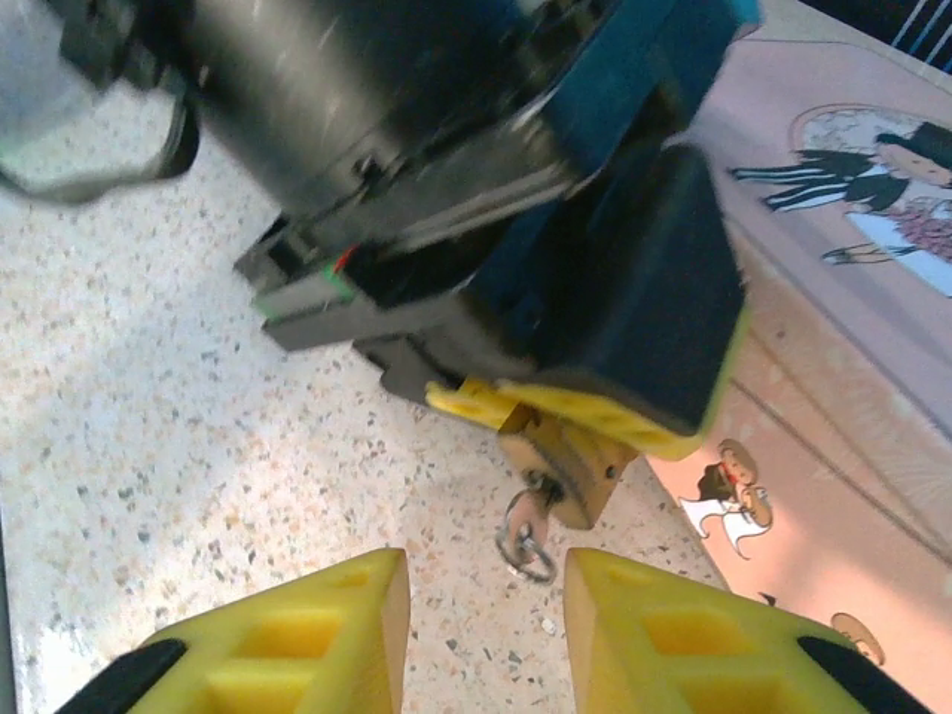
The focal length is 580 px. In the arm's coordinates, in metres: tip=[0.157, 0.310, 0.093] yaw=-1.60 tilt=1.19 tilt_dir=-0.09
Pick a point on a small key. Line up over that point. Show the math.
Small key: pixel (524, 521)
Where the gripper would land: (446, 698)
Gap right in the image ≈ 0.010 m
Gap up in the image ≈ 0.020 m
Image right, in the arm's axes = (cos(yaw), sin(yaw)) = (cos(-1.60), sin(-1.60)) = (-0.029, -1.000)
Image up, in the arm's axes = (-sin(yaw), cos(yaw)) = (1.000, -0.029)
Move = gap right * image right + gap up * image up = 0.010 * (-0.029, -1.000) + 0.020 * (1.000, -0.029) = (0.020, -0.011) m
Target = tip + move = (0.157, 0.310) + (0.020, -0.011) = (0.177, 0.299) m
Length of the move = sqrt(0.020^2 + (-0.011)^2) = 0.023 m
Lined up before moving (within 0.02 m)? 0.023 >= 0.02, so no
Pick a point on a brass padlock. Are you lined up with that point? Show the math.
Brass padlock: pixel (573, 454)
Where the gripper would land: (446, 698)
Gap right in the image ≈ 0.019 m
Gap up in the image ≈ 0.029 m
Image right, in the arm's axes = (cos(yaw), sin(yaw)) = (cos(-1.60), sin(-1.60)) = (-0.029, -1.000)
Image up, in the arm's axes = (-sin(yaw), cos(yaw)) = (1.000, -0.029)
Move = gap right * image right + gap up * image up = 0.019 * (-0.029, -1.000) + 0.029 * (1.000, -0.029) = (0.028, -0.020) m
Target = tip + move = (0.157, 0.310) + (0.028, -0.020) = (0.185, 0.290) m
Length of the move = sqrt(0.028^2 + (-0.020)^2) = 0.034 m
Lined up (within 0.02 m)? 0.034 >= 0.02, so no
